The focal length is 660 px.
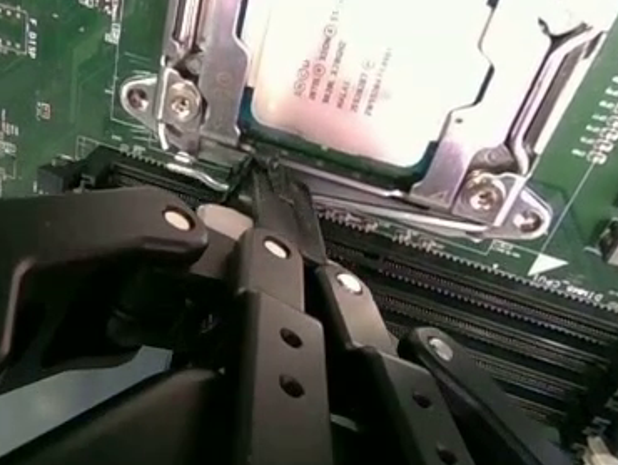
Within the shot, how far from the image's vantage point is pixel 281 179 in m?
0.15

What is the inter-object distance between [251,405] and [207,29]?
3.53 inches

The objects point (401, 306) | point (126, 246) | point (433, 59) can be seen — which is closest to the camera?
point (126, 246)

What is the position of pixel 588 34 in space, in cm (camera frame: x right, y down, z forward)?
(5.2, -3.7, 13.1)

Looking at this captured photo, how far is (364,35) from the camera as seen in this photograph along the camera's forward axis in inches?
5.26

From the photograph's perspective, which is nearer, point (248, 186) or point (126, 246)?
point (126, 246)

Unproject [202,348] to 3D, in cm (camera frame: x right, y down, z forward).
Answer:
(-1.7, 1.9, 10.6)

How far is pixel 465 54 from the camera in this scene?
13.4cm

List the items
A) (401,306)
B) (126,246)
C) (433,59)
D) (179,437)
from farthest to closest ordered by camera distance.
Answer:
(401,306), (433,59), (126,246), (179,437)

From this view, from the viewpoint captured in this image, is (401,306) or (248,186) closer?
(248,186)

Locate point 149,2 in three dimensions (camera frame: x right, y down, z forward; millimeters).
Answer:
(-36, -51, 145)

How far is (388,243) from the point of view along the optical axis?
0.542 feet

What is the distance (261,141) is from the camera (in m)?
0.15

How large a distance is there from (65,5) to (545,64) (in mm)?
105

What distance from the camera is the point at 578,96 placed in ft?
0.46

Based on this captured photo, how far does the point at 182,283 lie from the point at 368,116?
5.8cm

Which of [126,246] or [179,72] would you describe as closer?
[126,246]

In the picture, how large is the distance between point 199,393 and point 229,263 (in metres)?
0.03

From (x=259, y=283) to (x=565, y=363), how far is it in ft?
0.33

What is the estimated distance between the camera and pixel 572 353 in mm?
169

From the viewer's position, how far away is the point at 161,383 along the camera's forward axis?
0.277 feet

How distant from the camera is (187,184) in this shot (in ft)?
0.54

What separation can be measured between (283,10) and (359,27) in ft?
0.05
